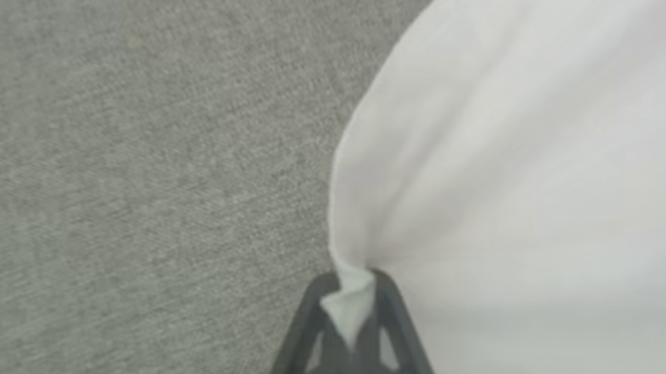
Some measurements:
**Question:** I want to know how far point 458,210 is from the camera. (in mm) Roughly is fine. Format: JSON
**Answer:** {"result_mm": 129}

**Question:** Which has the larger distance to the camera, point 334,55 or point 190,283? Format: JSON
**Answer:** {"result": "point 334,55"}

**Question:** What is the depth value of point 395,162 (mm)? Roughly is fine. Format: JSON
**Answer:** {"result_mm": 131}

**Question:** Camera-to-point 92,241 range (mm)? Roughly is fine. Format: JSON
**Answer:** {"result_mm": 135}

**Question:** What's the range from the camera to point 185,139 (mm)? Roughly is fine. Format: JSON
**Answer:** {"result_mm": 143}

